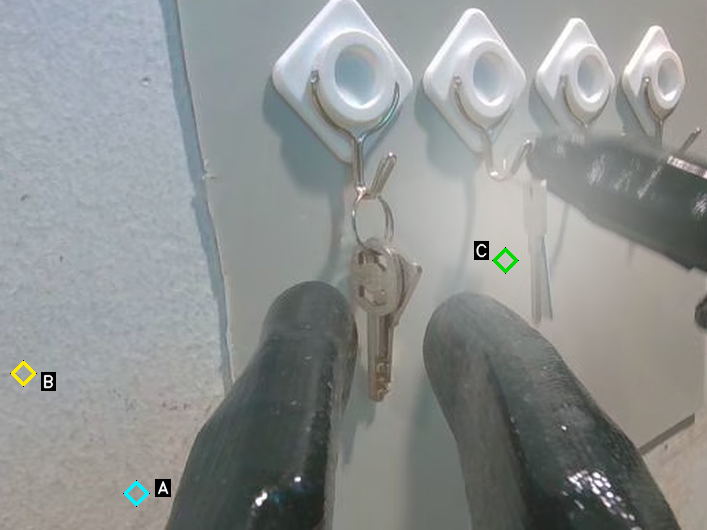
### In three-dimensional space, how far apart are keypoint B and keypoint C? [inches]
6.8

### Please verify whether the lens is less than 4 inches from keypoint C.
no

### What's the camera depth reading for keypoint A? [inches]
6.5

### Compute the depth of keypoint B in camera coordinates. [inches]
5.7

